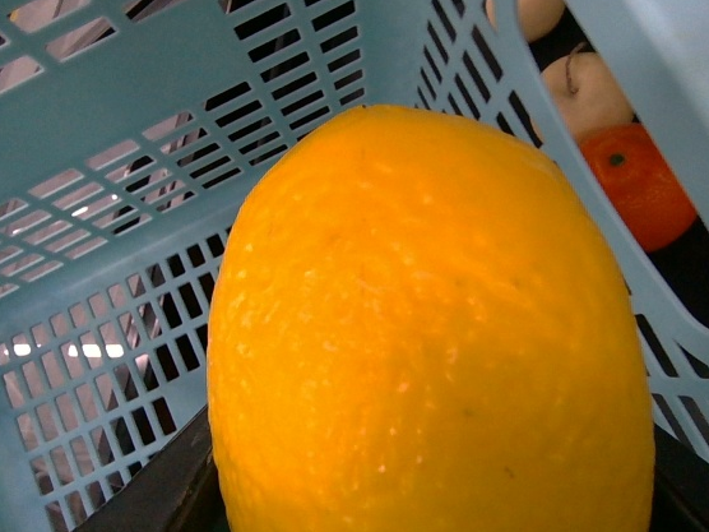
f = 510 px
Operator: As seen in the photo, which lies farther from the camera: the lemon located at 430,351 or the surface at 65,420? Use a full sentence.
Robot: Between the surface at 65,420 and the lemon located at 430,351, the one that lies farther from the camera is the surface at 65,420.
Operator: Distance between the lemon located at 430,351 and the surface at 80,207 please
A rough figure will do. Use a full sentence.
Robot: The surface at 80,207 lies at a distance from the lemon located at 430,351 of about 25 cm.
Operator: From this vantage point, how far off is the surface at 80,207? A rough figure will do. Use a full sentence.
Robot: The z-distance from the camera to the surface at 80,207 is 26 cm.
